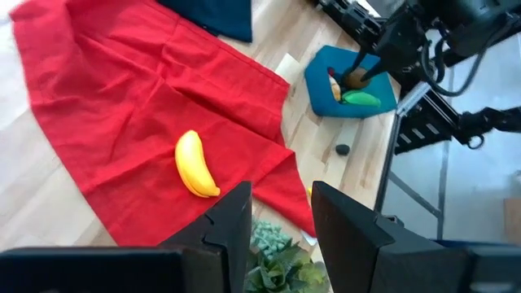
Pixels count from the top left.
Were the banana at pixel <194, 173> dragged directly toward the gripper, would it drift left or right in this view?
Right.
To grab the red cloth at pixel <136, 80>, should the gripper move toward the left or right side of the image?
Left.
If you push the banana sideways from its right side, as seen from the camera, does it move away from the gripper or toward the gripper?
Away from the gripper.
